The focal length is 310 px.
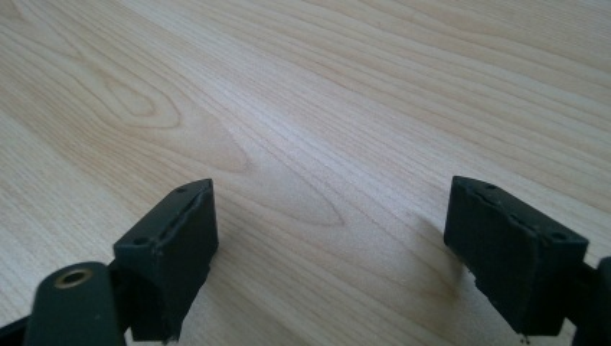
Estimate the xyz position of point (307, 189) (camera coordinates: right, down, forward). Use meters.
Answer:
(0.001, 0.006, 0.113)

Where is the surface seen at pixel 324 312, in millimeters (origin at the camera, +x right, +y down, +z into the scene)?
(6, 41, 93)

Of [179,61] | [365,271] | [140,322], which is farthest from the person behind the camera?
[179,61]

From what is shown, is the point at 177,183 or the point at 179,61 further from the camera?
the point at 179,61

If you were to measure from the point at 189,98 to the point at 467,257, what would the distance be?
0.391ft

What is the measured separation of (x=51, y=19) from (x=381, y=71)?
0.170 metres

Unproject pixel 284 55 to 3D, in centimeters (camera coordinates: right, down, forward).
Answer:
(-1.0, -5.5, 14.8)

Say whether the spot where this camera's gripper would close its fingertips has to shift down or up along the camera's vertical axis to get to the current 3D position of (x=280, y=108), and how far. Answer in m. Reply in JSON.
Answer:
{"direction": "up", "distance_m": 0.033}

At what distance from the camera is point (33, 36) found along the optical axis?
154mm

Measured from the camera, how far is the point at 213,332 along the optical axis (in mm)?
90

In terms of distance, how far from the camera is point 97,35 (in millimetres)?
155

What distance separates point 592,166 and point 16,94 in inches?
9.35

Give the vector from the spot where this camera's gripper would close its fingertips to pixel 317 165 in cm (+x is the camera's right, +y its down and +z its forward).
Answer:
(-0.4, -0.9, 0.6)

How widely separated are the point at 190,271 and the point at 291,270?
0.036 m

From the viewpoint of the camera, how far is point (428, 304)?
94 mm

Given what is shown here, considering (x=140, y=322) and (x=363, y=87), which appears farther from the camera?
(x=363, y=87)

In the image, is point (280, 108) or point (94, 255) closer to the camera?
point (94, 255)

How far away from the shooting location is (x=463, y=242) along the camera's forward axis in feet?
0.263

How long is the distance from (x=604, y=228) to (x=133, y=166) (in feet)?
0.552

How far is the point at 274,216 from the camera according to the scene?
108 mm

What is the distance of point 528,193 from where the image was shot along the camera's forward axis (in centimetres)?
11.2

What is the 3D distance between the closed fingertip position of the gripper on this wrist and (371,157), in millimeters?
22

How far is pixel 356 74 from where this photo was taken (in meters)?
0.142

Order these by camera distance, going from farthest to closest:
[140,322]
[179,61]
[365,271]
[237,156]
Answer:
[179,61] → [237,156] → [365,271] → [140,322]

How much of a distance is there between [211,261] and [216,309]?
0.58 inches

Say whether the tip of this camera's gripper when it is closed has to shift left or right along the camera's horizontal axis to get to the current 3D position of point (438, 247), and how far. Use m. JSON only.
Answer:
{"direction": "right", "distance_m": 0.035}

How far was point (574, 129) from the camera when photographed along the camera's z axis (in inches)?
4.97
